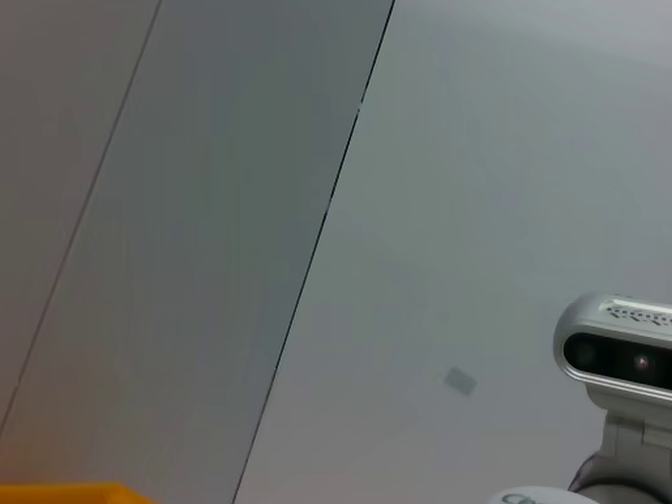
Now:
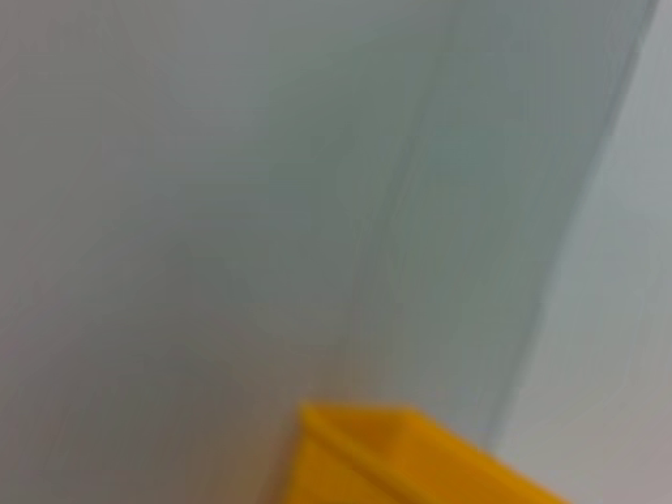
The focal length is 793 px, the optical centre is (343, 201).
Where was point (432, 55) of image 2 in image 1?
[143, 23]
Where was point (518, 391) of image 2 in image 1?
[249, 449]
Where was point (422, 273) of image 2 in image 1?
[129, 298]
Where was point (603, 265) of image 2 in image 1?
[341, 302]
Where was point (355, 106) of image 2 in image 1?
[33, 62]
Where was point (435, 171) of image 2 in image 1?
[147, 170]
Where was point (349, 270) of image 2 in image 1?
[23, 285]
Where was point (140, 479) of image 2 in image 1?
out of view
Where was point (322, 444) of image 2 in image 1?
out of view
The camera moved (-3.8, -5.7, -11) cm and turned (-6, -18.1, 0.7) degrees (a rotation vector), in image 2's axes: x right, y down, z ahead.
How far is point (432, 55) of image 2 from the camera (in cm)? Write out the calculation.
In image 1: (143, 23)
Lens distortion: small
Without the rotation = (143, 23) rotated by (6, 18.1, -0.7) degrees = (393, -60)
Shift in y = -60 − 55 = -115 px
Pixels from centre = -60 − 201 = -261 px
Depth = (focal length × move down − pixels from centre × move ahead) ÷ shift = (793 × (-5.7) − (-261) × (-11)) ÷ (-115) = (-4520.1 − 2871) ÷ (-115) = -7391.1 ÷ (-115) = 64.3 cm
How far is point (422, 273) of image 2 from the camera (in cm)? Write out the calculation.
In image 1: (129, 298)
Lens distortion: small
Without the rotation = (129, 298) rotated by (6, 18.1, -0.7) degrees = (386, 213)
Shift in y = 213 − 273 = -60 px
Pixels from centre = 213 − 201 = 12 px
Depth = (focal length × move down − pixels from centre × move ahead) ÷ shift = (793 × (-5.7) − 12 × (-11)) ÷ (-60) = (-4520.1 − (-132)) ÷ (-60) = -4388.1 ÷ (-60) = 73.1 cm
